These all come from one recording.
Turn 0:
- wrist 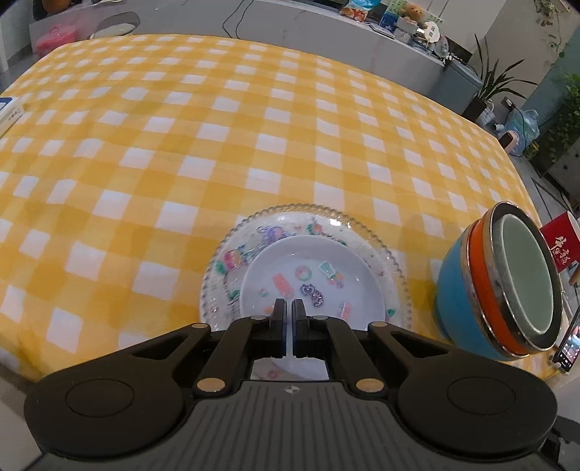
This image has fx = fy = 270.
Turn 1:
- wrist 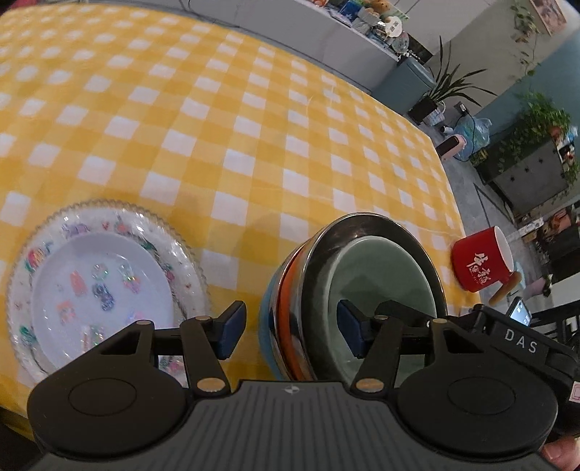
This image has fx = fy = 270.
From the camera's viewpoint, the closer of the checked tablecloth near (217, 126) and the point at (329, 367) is the point at (329, 367).
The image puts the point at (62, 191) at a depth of 15 cm.
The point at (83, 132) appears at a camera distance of 18 cm.
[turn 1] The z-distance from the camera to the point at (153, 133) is 22 cm.
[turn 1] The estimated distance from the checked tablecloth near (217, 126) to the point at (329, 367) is 25 cm.
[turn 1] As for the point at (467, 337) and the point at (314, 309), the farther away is the point at (314, 309).
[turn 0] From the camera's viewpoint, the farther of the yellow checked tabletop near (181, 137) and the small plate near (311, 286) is the yellow checked tabletop.
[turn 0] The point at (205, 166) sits 23 cm from the camera.
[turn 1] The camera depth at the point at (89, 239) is 15 cm.
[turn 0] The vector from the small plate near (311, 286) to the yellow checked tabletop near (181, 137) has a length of 19 cm.
